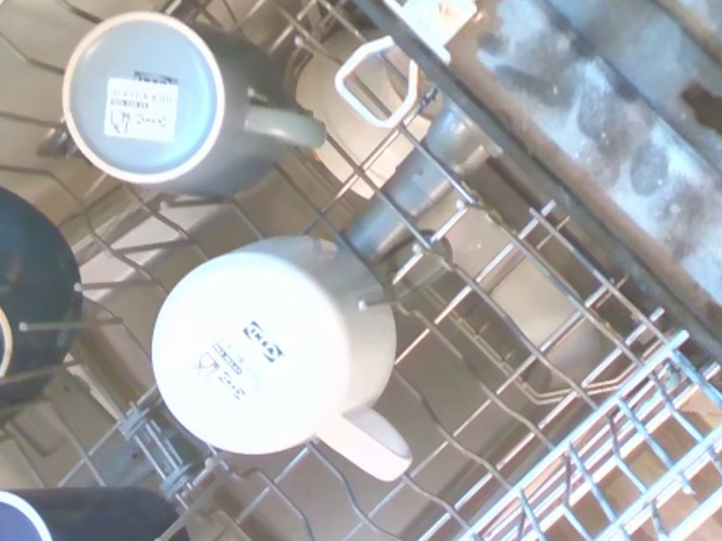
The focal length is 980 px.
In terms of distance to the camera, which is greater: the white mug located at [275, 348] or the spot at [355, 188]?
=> The spot at [355, 188] is the farther one.
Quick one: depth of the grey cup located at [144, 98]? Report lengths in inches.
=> Roughly 18.1 inches from the viewpoint.
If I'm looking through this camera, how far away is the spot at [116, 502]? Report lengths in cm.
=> The spot at [116, 502] sits about 50.9 centimeters away.
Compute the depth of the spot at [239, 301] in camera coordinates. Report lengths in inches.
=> Roughly 17.0 inches from the viewpoint.
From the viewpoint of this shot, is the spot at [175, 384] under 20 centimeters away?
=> no
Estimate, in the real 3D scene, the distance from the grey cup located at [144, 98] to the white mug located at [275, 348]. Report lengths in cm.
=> I get 13.3 centimeters.
